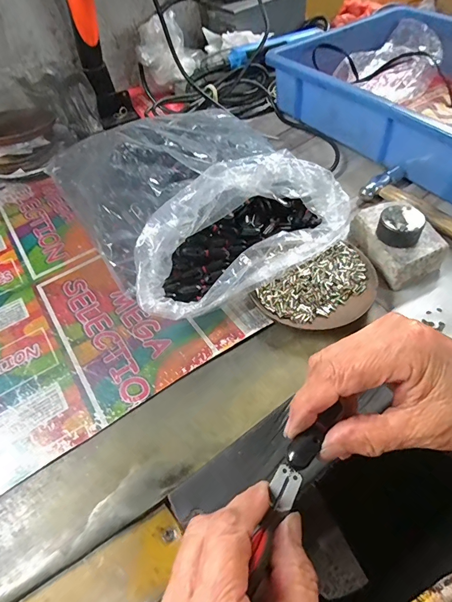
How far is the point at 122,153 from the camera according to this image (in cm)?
39.2

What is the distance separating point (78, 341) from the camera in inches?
13.39

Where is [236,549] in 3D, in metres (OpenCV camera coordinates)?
(0.004, 0.102, 0.154)

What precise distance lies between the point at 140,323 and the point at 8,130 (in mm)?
382

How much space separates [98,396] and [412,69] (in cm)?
65.1

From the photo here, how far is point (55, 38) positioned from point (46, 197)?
9.75 inches

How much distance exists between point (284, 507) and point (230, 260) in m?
0.237

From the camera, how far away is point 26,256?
0.413 m

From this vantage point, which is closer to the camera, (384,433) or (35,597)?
(384,433)

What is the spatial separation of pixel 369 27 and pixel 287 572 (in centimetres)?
71.9

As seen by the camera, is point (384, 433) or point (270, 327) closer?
point (384, 433)

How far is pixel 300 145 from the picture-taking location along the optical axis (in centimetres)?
51.8

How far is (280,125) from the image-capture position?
1.816 ft

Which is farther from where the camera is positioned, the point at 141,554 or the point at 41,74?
the point at 41,74

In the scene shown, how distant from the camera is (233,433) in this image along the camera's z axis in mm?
277

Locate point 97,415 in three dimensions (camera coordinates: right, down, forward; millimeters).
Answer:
(-101, 90, 293)

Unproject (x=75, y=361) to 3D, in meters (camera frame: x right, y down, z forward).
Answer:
(-0.131, 0.053, 0.327)

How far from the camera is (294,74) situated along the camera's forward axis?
1.612ft

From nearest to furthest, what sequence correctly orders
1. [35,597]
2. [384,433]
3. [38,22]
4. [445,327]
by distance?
[384,433]
[35,597]
[445,327]
[38,22]

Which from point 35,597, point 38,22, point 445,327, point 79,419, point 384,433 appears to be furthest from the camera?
point 38,22

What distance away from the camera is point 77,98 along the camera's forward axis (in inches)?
21.56

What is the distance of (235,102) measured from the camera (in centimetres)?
58.1

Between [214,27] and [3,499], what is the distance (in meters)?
0.719
